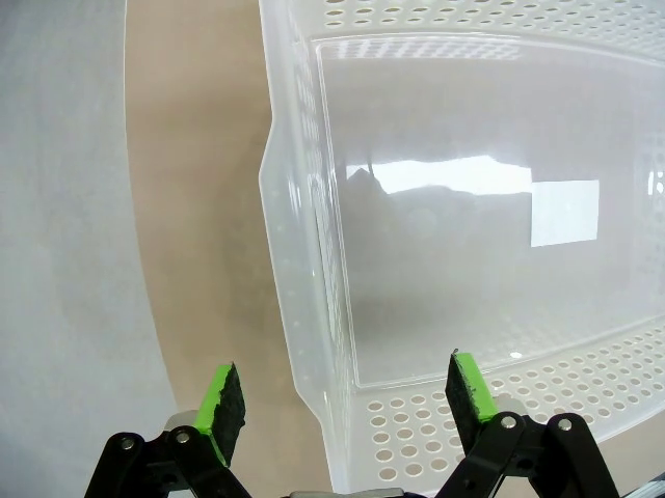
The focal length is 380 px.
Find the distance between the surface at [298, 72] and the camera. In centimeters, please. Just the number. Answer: 11.0
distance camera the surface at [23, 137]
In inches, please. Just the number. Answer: 6.5
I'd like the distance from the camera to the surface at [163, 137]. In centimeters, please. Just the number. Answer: 16.2
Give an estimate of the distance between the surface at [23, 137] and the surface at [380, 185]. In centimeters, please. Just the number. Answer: 21.2
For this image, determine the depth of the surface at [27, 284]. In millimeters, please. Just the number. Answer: 194
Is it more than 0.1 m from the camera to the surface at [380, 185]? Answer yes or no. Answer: Yes
